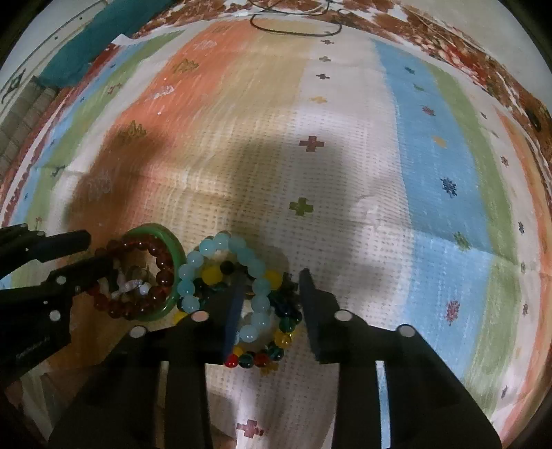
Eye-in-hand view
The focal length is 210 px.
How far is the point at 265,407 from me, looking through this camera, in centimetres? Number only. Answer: 10.5
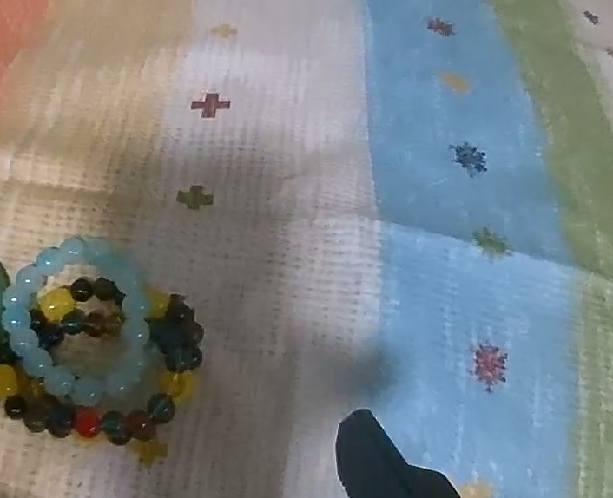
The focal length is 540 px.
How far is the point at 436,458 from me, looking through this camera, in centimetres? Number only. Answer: 20.4
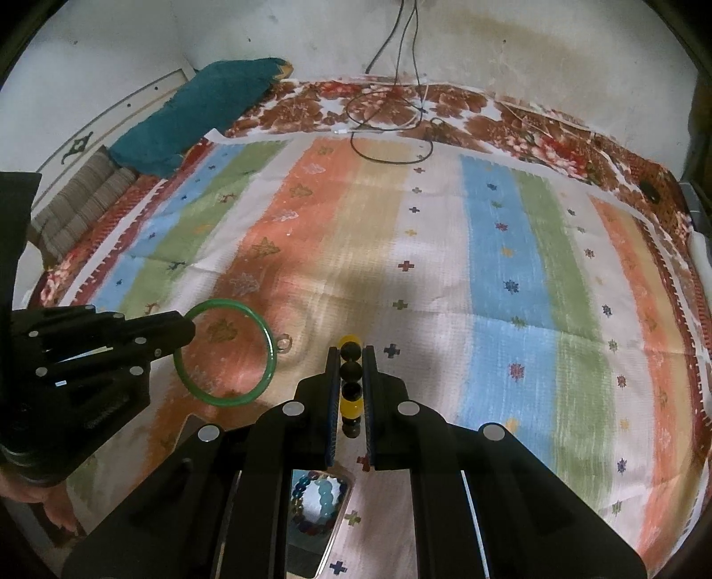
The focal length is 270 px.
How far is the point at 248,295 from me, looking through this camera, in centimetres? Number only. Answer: 31.9
